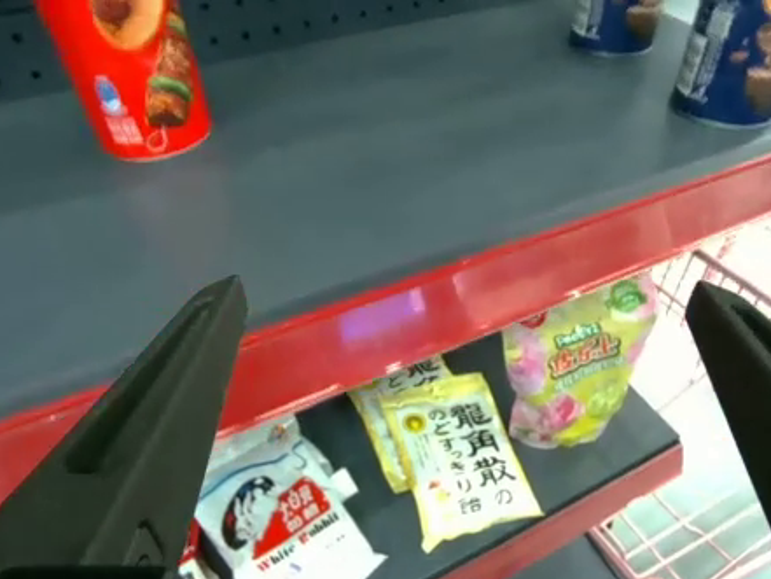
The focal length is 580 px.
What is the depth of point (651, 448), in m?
0.668
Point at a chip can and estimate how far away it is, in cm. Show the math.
Position in the image: (612, 32)
Endpoints: (572, 27), (656, 27)
Size in the image = 656 - 572 = 84 px
Actual size: about 6.0 cm
Depth = focal length * actual size / size in the image = 580 * 6.0 / 84 = 41.4 cm
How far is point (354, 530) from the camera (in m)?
0.576
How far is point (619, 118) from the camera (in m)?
0.359
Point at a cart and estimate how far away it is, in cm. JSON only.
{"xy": [686, 541], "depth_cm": 108.1}
